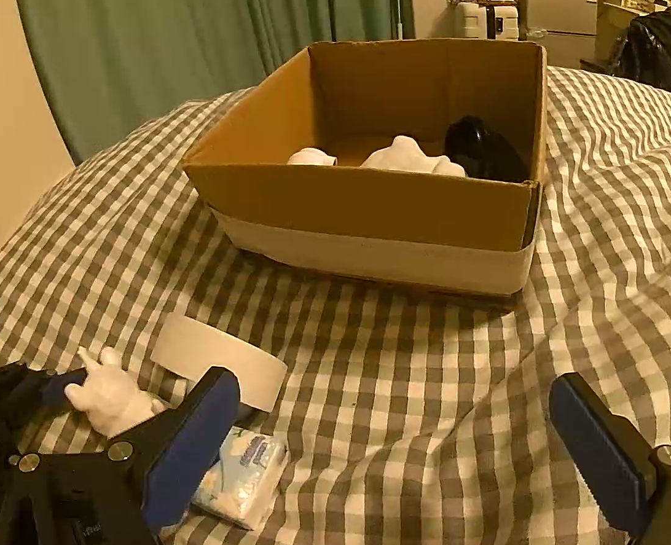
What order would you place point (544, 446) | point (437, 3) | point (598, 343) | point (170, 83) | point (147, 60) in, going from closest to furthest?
point (544, 446) < point (598, 343) < point (147, 60) < point (170, 83) < point (437, 3)

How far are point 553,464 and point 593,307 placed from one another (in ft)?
0.34

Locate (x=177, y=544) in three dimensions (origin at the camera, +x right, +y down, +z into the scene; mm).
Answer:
(-89, 139, 147)

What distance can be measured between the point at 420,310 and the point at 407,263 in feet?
0.14

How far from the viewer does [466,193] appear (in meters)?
0.16

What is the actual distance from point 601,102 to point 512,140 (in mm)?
169

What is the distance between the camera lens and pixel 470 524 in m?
0.13

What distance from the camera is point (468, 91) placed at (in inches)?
11.12

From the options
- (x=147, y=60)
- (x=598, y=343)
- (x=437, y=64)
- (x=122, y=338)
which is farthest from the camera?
(x=147, y=60)

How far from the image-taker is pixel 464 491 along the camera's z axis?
139mm

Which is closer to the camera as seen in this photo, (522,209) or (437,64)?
(522,209)

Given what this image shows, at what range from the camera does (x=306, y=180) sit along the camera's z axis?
0.19 m

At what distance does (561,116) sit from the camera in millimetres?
310

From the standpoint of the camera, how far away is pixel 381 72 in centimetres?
30.5

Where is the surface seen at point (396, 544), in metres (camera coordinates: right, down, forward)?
(0.021, 0.120, 0.134)

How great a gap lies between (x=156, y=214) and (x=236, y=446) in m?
0.20

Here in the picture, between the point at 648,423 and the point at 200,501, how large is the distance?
0.680 feet

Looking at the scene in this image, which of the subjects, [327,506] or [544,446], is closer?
[544,446]

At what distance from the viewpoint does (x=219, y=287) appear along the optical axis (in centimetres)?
28.6

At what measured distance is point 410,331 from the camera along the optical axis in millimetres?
229

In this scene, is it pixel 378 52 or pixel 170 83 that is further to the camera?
pixel 170 83

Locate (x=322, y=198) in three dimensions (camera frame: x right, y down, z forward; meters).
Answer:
(-0.007, -0.039, 0.195)

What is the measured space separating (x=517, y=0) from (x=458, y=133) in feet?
5.75
